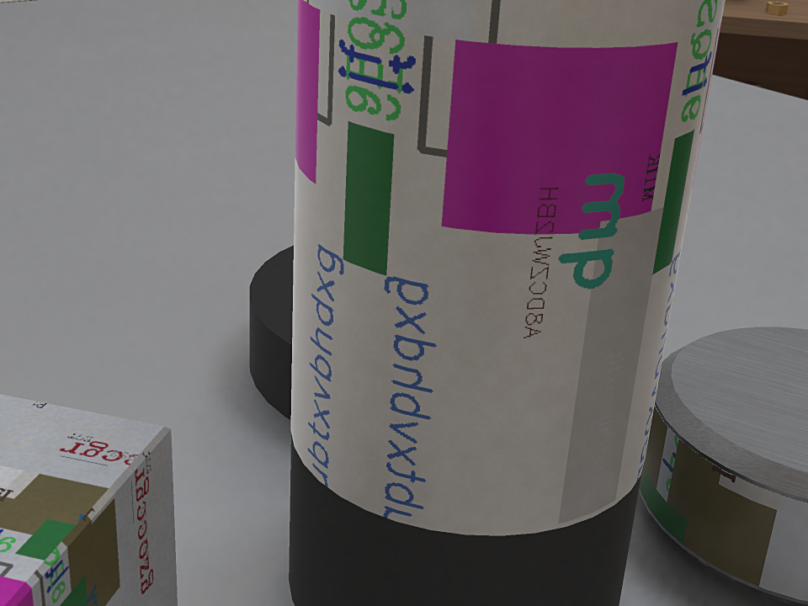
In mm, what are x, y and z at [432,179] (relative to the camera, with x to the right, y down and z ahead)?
(5, -20, 183)

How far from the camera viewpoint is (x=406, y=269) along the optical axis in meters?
0.191

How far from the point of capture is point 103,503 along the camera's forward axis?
0.530 feet

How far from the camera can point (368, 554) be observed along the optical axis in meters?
0.219

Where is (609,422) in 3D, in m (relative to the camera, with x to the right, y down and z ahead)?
(0.038, 0.022, 0.209)

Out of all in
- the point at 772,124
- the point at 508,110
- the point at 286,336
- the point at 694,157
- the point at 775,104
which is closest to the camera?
the point at 508,110

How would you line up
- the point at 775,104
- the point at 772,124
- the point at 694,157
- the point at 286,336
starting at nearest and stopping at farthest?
the point at 694,157, the point at 286,336, the point at 772,124, the point at 775,104

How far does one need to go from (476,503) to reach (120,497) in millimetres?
69

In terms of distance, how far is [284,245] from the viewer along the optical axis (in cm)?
43.5

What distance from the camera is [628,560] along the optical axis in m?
0.270

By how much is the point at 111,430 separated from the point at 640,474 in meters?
0.109

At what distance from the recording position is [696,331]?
1.270ft

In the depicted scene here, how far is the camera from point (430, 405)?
20.0cm

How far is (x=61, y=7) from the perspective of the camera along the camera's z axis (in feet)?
2.672

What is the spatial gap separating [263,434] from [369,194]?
138mm

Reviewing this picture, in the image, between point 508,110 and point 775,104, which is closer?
point 508,110

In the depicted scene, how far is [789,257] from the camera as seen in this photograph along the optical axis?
17.88 inches

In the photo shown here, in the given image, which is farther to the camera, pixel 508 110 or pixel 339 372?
pixel 339 372

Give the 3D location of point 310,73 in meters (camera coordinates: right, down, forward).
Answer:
(-0.016, -0.040, 0.195)

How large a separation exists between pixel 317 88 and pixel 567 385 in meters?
0.068

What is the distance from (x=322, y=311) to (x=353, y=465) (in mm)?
30

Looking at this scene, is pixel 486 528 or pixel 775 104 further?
pixel 775 104

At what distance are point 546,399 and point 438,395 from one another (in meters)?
0.019
